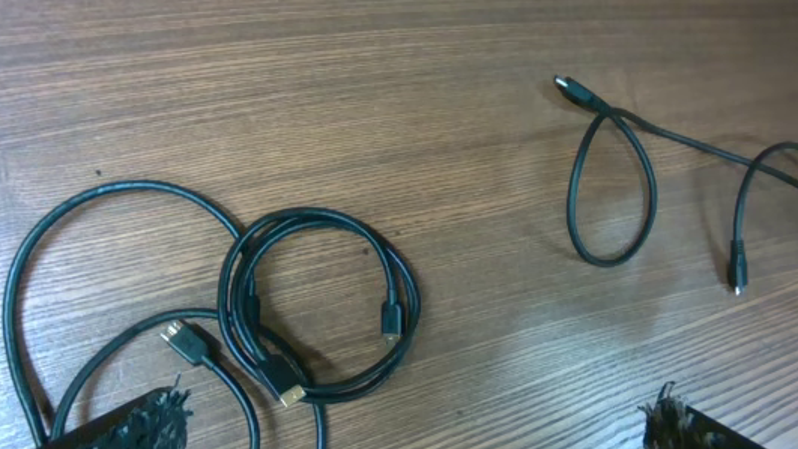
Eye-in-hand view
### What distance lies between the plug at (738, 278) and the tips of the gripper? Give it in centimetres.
40.4 cm

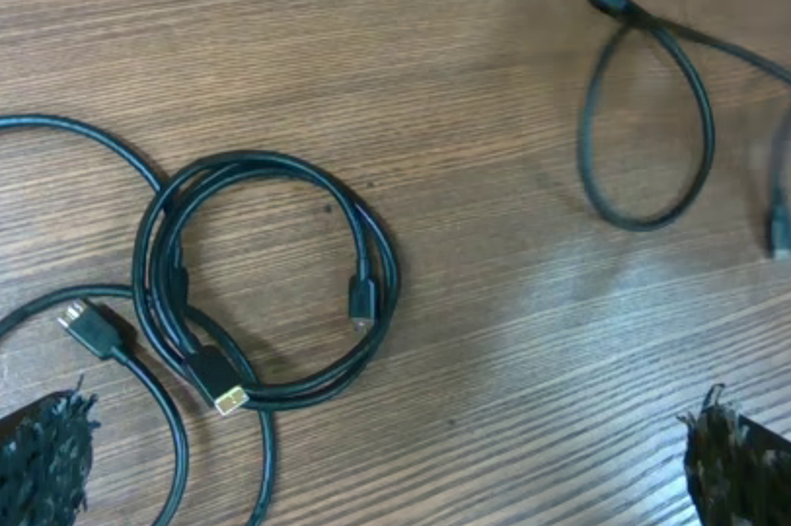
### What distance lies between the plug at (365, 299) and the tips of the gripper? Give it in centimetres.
20.2 cm

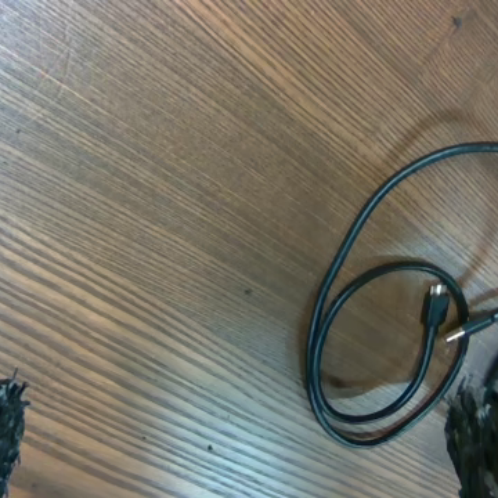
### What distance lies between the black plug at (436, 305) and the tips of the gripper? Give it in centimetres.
22.9 cm

